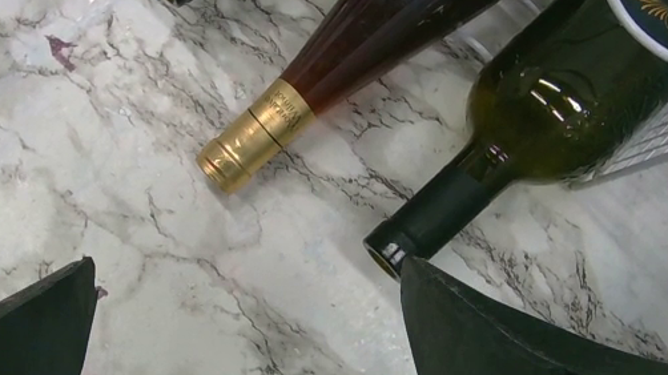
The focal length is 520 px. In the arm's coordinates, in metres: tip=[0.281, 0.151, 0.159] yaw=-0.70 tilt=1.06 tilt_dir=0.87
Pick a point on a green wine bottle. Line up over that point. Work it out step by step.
Green wine bottle: at (574, 84)
Spot straight below the gripper: (256, 288)
Offset right in the picture: about 0.147 m
Offset up in the picture: about 0.087 m
Picture right, in the arm's axes = (cos(yaw), sin(yaw)) = (cos(-0.70), sin(-0.70)) = (0.765, -0.644)
Picture up, in the arm's axes = (-sin(yaw), cos(yaw)) = (0.644, 0.765)
Move = offset right * picture right + offset up * picture up = 0.147 * (0.765, -0.644) + 0.087 * (0.644, 0.765) = (0.168, -0.028) m
Target = tip + move = (0.281, 0.151) + (0.168, -0.028) = (0.449, 0.123) m
Length of the move = sqrt(0.168^2 + (-0.028)^2) = 0.170 m
Already lined up (within 0.02 m)? 0.170 >= 0.02, so no
